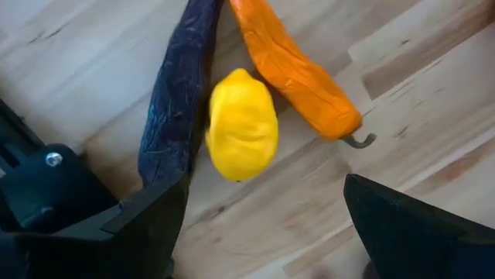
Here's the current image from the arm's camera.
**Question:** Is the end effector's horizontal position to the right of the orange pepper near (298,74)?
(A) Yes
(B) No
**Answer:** (B) No

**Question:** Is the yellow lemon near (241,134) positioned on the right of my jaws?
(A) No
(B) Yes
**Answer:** (A) No

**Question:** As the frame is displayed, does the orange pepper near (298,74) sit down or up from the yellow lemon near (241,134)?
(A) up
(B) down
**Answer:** (A) up

